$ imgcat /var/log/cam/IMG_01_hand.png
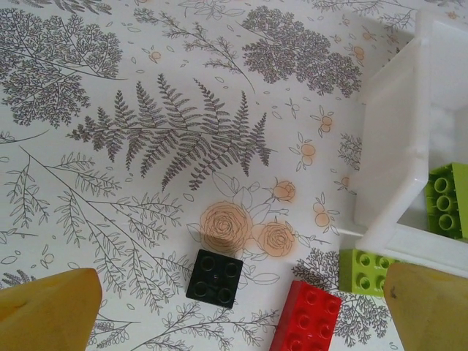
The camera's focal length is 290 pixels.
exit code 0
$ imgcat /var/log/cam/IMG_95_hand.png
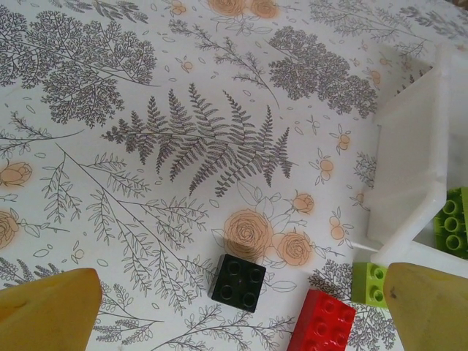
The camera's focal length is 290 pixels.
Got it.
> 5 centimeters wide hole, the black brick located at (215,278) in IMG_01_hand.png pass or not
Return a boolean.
True
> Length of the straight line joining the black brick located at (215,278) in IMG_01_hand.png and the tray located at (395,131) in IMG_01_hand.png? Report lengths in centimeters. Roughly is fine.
Somewhere around 16 centimeters.
